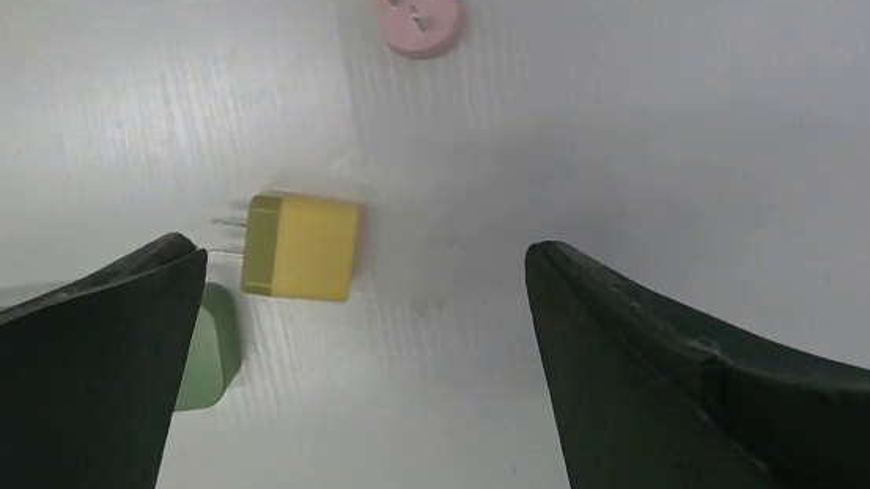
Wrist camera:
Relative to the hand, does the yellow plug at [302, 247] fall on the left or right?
That's left.
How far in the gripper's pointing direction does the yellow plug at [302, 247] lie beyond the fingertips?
Around 2.2 in forward.
